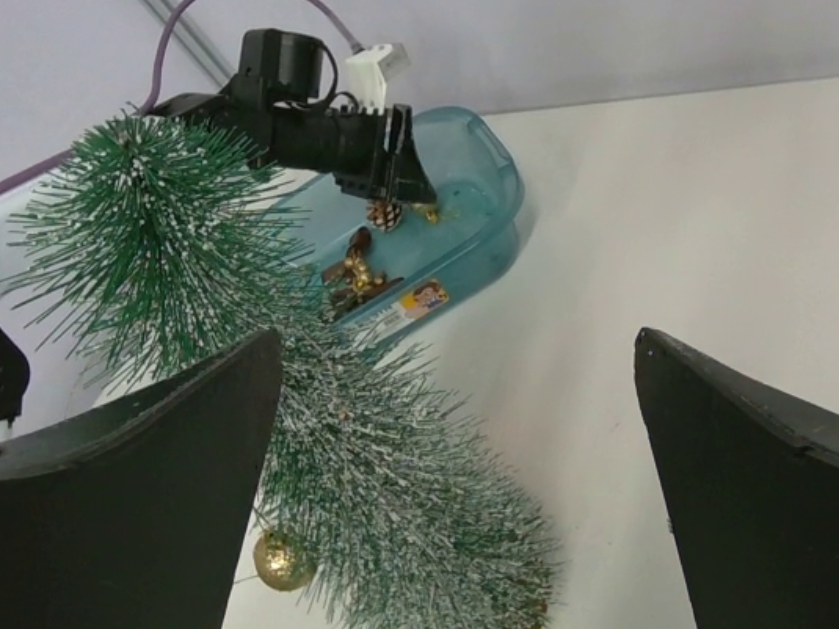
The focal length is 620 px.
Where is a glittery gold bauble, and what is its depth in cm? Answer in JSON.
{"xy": [284, 574], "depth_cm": 34.2}
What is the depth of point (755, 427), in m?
0.088
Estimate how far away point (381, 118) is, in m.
0.599
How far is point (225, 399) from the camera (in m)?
0.114
